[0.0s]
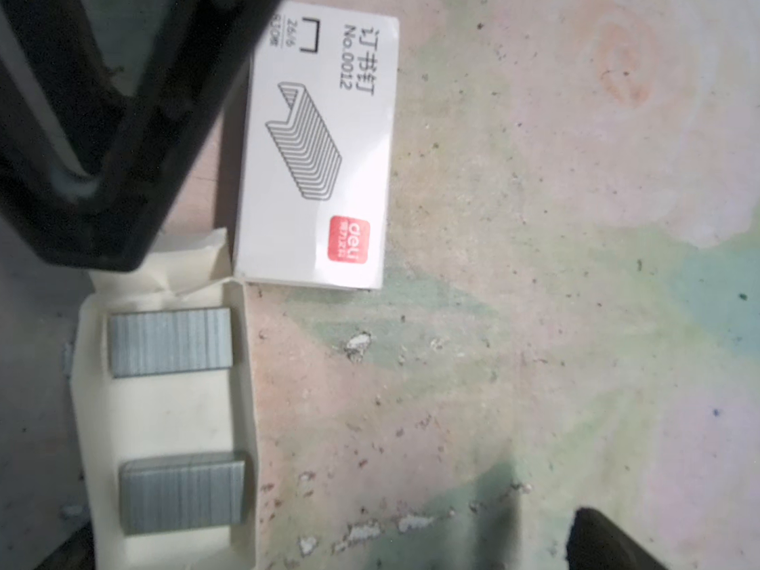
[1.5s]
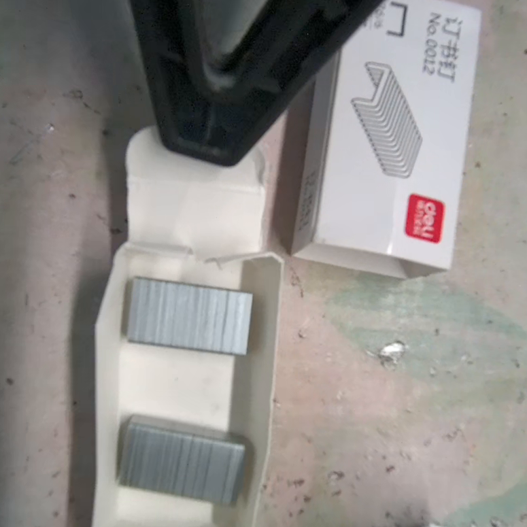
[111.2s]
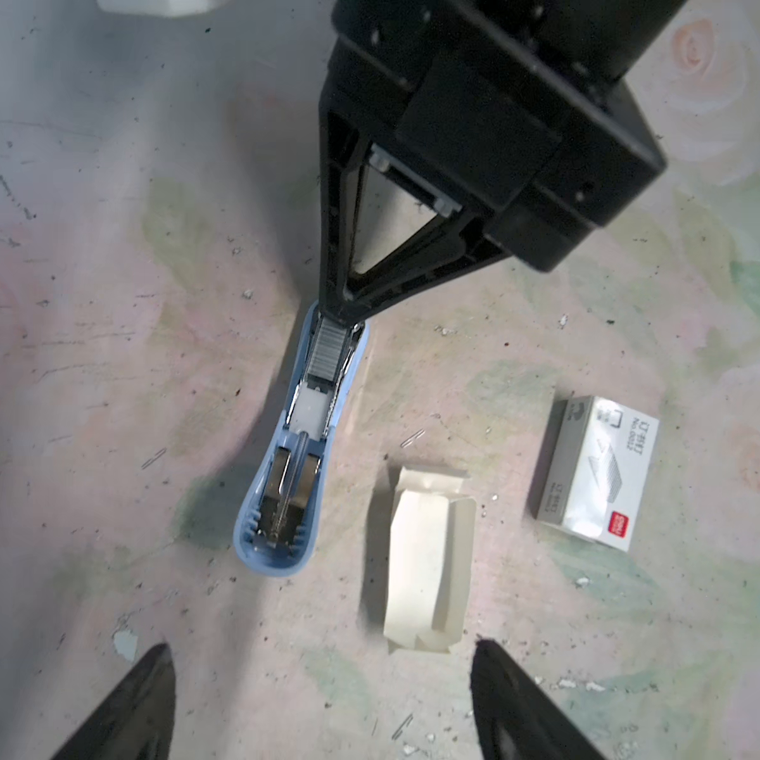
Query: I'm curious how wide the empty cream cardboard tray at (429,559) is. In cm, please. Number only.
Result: 3.4
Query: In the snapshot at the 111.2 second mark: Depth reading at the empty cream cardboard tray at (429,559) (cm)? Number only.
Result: 18.3
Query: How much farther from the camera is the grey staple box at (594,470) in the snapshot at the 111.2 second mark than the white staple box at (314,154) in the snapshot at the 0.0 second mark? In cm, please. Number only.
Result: 8.1
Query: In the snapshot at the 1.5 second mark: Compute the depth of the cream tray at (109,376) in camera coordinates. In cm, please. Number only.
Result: 9.3
